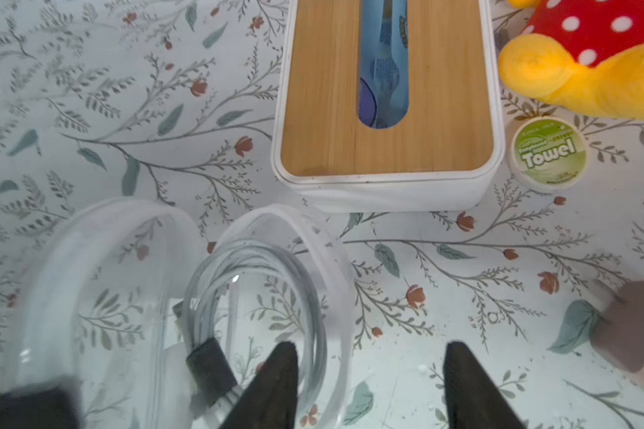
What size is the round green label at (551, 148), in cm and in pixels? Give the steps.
Real size ≈ 4.1 cm
Edges: (527, 174), (572, 128)
Size in the image = √((572 - 527)² + (174 - 128)²) = 64 px
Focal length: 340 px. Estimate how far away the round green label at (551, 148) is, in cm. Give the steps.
Depth = focal length × real size / size in the image = 340 × 4.1 / 64 = 21.8 cm
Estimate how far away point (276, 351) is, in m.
0.087
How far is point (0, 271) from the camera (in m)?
0.267
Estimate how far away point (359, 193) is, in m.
0.188
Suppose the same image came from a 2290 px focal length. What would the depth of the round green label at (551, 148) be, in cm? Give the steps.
Depth = focal length × real size / size in the image = 2290 × 4.1 / 64 = 146.7 cm
